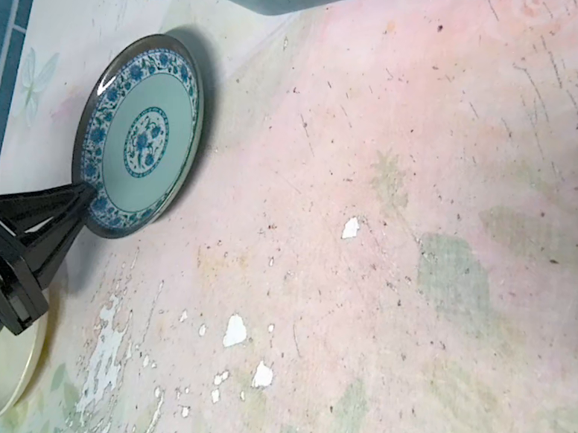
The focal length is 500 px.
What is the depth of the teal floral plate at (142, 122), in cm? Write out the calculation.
Physical span ≈ 15.6 cm
Opposite edges: (106, 237), (169, 36)
Span in pixels = sqrt((169 - 106)^2 + (237 - 36)^2) = 211 px
Distance from the camera = focal length * physical span / span in pixels = 500 * 15.6 / 211 = 37.0 cm
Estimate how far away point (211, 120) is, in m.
0.364
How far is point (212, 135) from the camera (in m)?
0.360
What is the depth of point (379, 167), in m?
0.265
